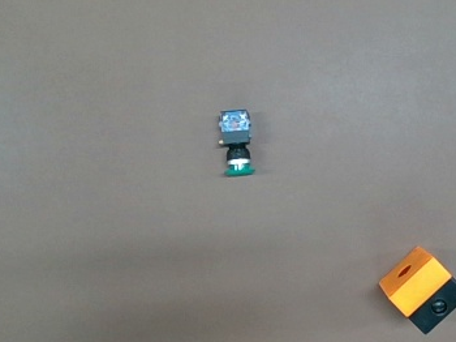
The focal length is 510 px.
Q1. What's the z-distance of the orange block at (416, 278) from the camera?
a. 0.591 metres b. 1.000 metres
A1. a.

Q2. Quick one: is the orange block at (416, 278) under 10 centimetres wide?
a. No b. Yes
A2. b.

